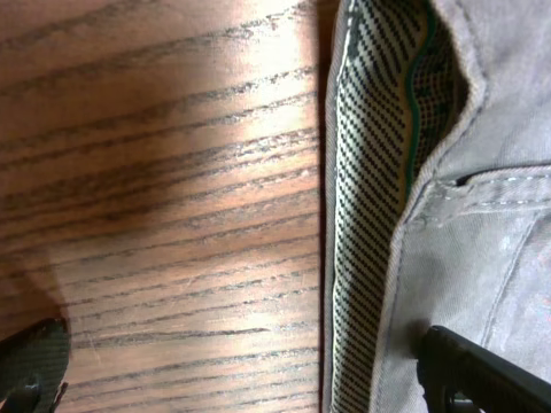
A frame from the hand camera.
Q: Camera-to-spot at (14, 85) range in centimetres? Digits only.
A: 7.2
Q: I need the actual distance from the spot at (74, 146) to the spot at (14, 85), not the on-screen one. Use centimetres. Digits only.
A: 1.6
Q: Which one is farther, camera-wise: the spot at (491, 394) or the spot at (202, 366)?
A: spot at (202, 366)
Q: Less than 4 cm from the camera: is that where the spot at (330, 227) is? (Y/N)
A: N
Q: does the camera sit more than 4 cm from the spot at (149, 172)
(Y/N)
A: Y
Q: Tell me the distance from the viewpoint to the spot at (74, 146). Use centimetres. Digits only.
A: 7.9
Q: What depth would a depth sensor at the camera report for the spot at (167, 326) in centimetres? Digits only.
A: 9.9
Q: Between the spot at (149, 172) and the spot at (167, 326), how far is it in centimetres? Digits only.
A: 4.3
